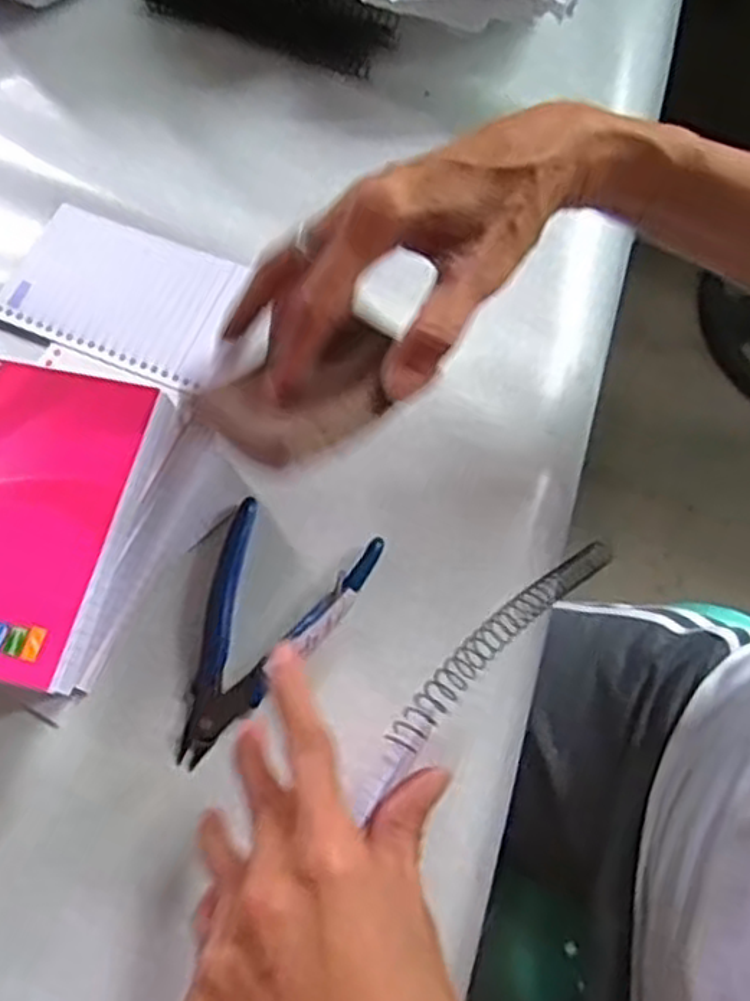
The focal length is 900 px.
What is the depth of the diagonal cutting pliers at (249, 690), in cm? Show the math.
Opposite edges: (258, 504), (176, 760)
Physical span across the line of sight ≈ 12.0 cm
Span in pixels = √((258 - 176)² + (760 - 504)²) = 269 px
Depth = focal length × physical span / span in pixels = 900 × 12.0 / 269 = 40.1 cm
